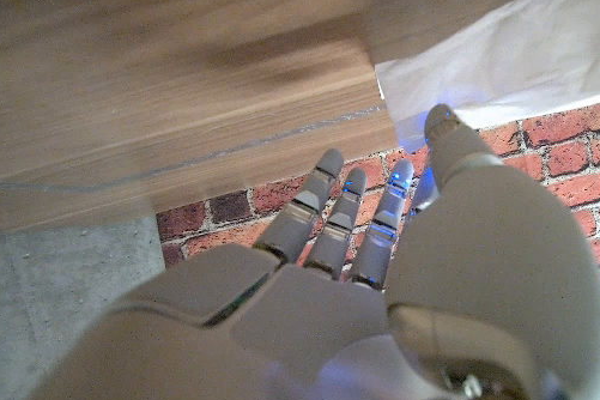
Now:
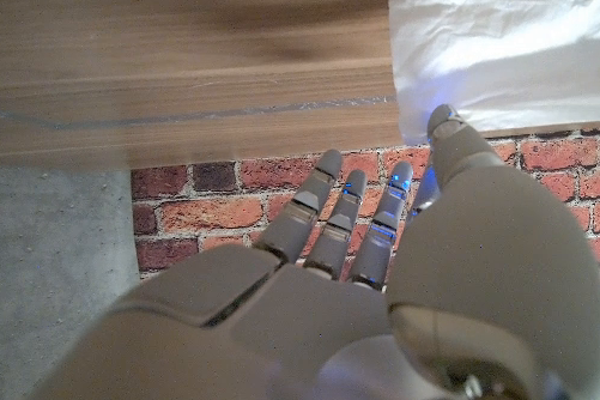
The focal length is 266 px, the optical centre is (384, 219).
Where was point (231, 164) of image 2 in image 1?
[244, 193]
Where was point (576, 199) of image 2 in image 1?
[590, 166]
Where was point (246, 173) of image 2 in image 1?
[258, 198]
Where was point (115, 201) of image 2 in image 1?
[147, 245]
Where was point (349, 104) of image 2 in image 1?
[345, 119]
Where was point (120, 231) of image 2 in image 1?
[154, 272]
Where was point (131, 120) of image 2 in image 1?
[151, 171]
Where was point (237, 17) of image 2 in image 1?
[232, 69]
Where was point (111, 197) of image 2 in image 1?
[143, 241]
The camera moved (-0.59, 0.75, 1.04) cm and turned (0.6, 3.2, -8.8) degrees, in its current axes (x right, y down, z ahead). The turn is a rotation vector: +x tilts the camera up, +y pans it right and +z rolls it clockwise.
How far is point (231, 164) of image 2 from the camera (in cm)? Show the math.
Same point in image 1: (244, 193)
Lens distortion: small
With the camera's turn undone = (244, 193) rotated by (-0.6, -3.2, 8.8) degrees = (230, 172)
Parallax in y = 172 - 164 = 8 px, too small to triangulate
Estimated depth ≈ 54.9 cm
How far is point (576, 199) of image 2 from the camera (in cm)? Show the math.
Same point in image 1: (590, 166)
Lens distortion: small
With the camera's turn undone = (590, 166) rotated by (-0.6, -3.2, 8.8) degrees = (572, 201)
Parallax in x = 572 - 576 = -4 px, too small to triangulate
Estimated depth ≈ 59.5 cm
